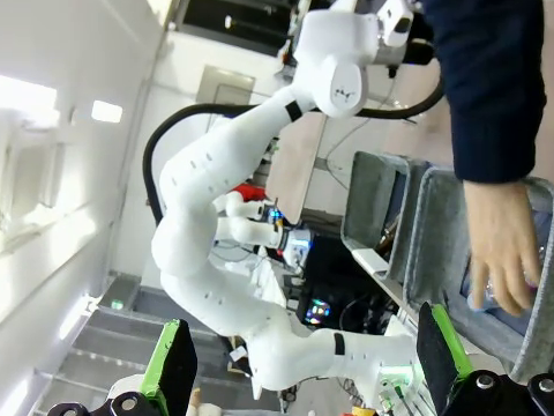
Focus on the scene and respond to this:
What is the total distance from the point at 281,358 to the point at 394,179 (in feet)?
1.568

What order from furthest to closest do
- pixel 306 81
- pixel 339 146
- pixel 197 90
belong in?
pixel 197 90 > pixel 339 146 > pixel 306 81

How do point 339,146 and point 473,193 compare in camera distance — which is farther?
point 339,146

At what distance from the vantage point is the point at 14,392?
2.751 meters

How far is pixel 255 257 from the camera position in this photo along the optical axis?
9.397ft

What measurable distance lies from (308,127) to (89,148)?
2.885m

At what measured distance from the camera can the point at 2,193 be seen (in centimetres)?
239.1

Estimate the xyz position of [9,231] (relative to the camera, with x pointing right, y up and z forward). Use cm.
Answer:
(-190.8, -15.0, 257.4)

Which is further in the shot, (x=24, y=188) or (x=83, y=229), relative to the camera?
(x=83, y=229)

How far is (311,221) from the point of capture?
2.194m

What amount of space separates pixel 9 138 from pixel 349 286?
7.650 feet

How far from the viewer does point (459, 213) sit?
62.4cm

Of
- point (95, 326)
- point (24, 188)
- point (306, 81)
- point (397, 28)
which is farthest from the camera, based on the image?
point (95, 326)

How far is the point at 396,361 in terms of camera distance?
0.916 m

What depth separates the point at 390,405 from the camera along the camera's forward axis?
0.891 meters

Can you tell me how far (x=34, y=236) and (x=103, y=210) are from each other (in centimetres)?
202.8

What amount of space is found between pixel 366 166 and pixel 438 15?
2.061 feet

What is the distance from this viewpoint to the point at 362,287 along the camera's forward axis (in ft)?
7.214

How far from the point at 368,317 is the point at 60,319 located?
10.583ft

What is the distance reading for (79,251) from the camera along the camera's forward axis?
4.316 m

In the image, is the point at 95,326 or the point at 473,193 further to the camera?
the point at 95,326

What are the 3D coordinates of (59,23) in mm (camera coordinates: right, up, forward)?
(-1670, 1420, 2708)

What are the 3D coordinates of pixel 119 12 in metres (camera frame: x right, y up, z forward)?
(-1.709, 2.123, 3.993)
